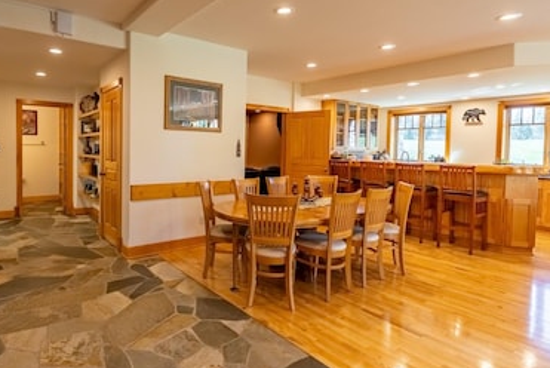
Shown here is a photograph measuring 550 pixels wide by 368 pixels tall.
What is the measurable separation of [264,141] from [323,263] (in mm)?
4362

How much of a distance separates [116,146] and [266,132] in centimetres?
422

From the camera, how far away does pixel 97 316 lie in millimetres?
2434

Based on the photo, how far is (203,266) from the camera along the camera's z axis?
3.60 metres

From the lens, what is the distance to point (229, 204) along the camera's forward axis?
3520 mm

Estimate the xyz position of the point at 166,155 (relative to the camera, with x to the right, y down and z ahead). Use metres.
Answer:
(-1.29, -0.34, 3.85)

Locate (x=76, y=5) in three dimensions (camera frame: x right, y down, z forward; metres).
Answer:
(-1.86, -1.68, 2.83)

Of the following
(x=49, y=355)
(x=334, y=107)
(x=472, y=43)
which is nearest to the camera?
(x=49, y=355)

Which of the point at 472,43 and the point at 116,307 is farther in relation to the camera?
the point at 472,43

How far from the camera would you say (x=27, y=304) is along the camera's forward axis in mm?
2452

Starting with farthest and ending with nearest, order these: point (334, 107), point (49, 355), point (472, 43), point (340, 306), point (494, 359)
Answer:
point (334, 107) → point (472, 43) → point (340, 306) → point (494, 359) → point (49, 355)

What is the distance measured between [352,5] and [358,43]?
3.99ft

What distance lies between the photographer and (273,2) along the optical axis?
3002 millimetres

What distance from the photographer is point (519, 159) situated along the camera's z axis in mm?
7496

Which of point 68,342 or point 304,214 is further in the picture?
point 304,214

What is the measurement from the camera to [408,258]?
448 cm

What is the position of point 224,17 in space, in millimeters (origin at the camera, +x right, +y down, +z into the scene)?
(-522, -1655, 3283)

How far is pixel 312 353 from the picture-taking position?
91.7 inches

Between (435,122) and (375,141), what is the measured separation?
141cm

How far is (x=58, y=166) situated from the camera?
6.48m

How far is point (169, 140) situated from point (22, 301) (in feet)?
7.04

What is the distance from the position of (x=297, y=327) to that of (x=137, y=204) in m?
2.11
